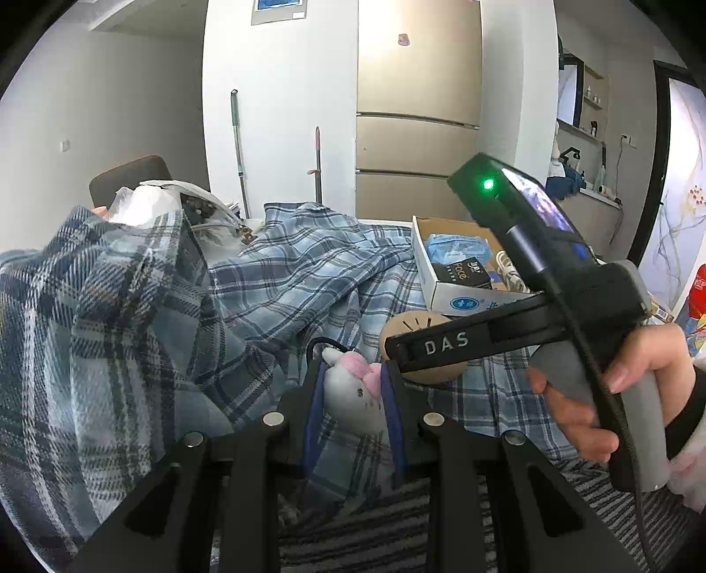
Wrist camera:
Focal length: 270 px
Seen from the camera, the blue plaid blanket at 274,282 lies at a depth of 28.6 centimeters.
The camera is separated from the spot at pixel 471,274 by 27.3 centimeters.
Going straight from the blue plaid blanket at 274,282 to the spot at pixel 358,224 covers 22.9 centimeters.
Taking depth into account, the spot at pixel 349,298 and the small plush bunny at 355,397 are 17.0 centimeters apart.
From the lens, the spot at pixel 436,108 is about 86.8 centimeters away.
Ranking the spot at pixel 357,403 and the spot at pixel 358,224 by depth, the farther comes out as the spot at pixel 358,224.
The distance from the camera to the small plush bunny at 355,397 comes out to 10.8 centimeters.
Looking through the camera, the spot at pixel 490,208 is about 11.6 centimeters away.
